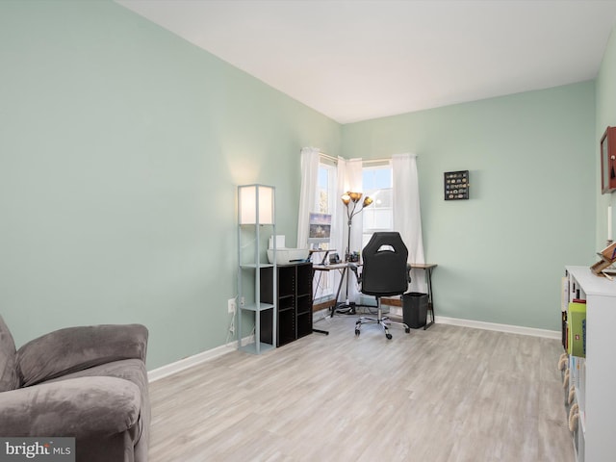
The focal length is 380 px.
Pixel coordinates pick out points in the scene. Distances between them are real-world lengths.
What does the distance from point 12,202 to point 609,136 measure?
3.96m

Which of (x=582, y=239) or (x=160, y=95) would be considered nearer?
(x=160, y=95)

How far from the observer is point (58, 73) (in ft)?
7.86

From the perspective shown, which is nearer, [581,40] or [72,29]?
[72,29]

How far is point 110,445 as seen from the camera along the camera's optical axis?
4.36 ft

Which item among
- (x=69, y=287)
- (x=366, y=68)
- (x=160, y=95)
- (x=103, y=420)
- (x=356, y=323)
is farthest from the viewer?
(x=356, y=323)

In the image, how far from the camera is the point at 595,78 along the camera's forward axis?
3.97 m

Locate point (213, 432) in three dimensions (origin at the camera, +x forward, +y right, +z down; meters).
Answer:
(2.18, -0.55, 1.17)

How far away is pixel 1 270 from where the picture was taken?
7.00 feet

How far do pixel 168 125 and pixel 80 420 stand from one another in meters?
2.41

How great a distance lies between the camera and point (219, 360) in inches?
135

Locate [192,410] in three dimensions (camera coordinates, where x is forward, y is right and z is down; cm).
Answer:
(245, -75, 117)

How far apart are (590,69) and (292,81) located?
119 inches

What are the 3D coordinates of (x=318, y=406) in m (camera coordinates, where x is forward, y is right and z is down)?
(2.52, 0.07, 1.18)

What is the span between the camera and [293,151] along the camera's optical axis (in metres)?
4.61

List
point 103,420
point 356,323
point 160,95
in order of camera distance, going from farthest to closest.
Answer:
point 356,323, point 160,95, point 103,420

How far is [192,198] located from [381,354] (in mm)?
2272

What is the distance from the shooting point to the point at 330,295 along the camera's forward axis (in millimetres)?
5469

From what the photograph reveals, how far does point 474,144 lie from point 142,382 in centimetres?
442

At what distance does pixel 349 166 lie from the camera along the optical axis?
5.48 metres

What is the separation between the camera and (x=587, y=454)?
5.12ft

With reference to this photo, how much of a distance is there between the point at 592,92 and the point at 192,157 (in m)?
4.19
